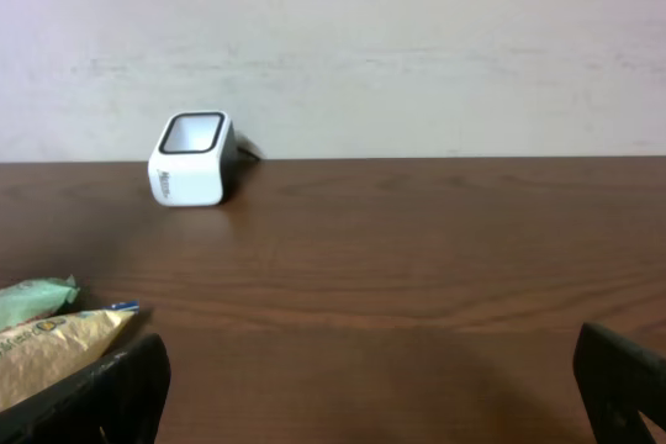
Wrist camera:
Measured from the fingertips, the snack bag at (27, 357) is 269 mm away.
